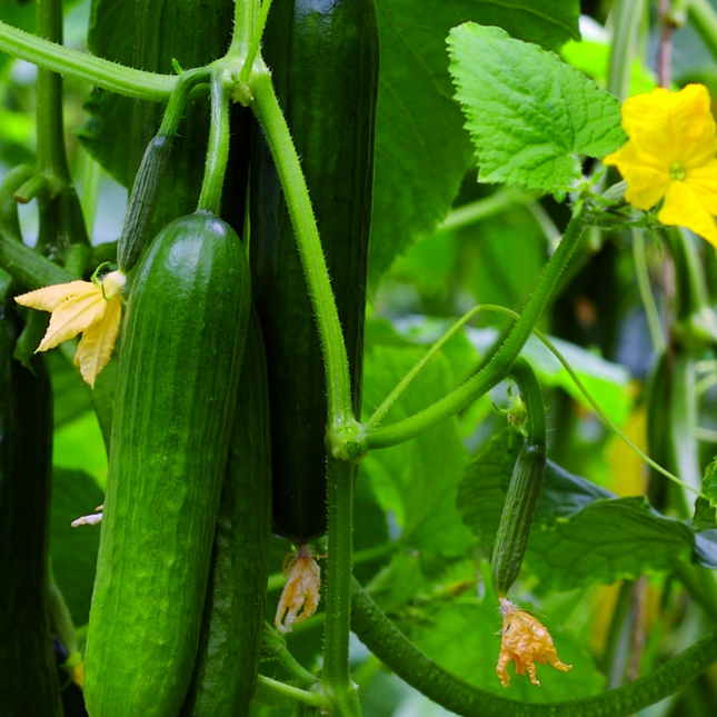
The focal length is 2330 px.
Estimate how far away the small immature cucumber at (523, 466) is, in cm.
74.8
